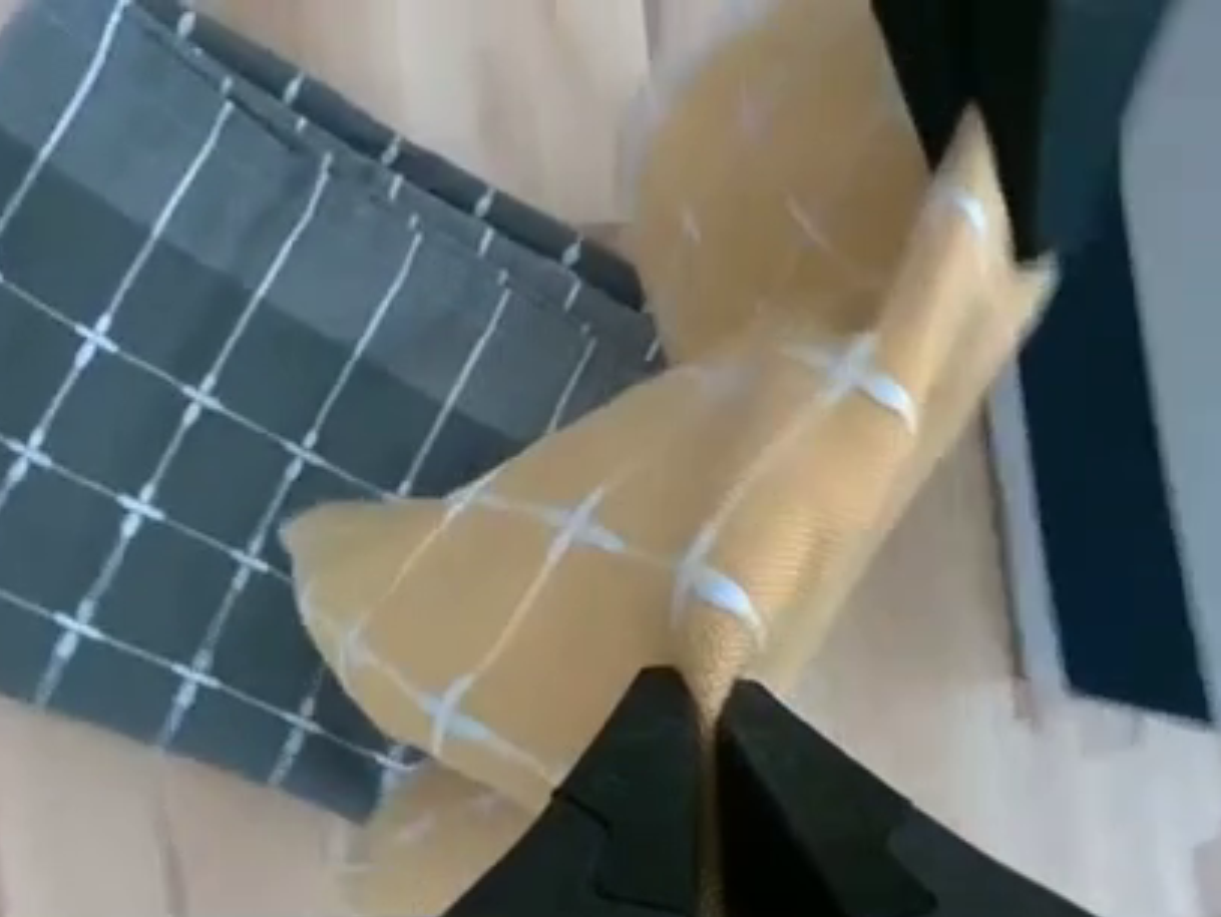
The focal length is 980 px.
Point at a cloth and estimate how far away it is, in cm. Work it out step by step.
Position in the image: (199, 317)
Edges: (22, 698), (372, 122)
Apparent size = √((372 − 22)² + (698 − 122)²) = 674 px
Physical size ≈ 19.3 cm
Depth = focal length × physical size ÷ apparent size = 980 × 19.3 ÷ 674 = 28.1 cm
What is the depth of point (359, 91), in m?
0.300
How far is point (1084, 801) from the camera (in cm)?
42.4
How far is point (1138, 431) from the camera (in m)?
0.325
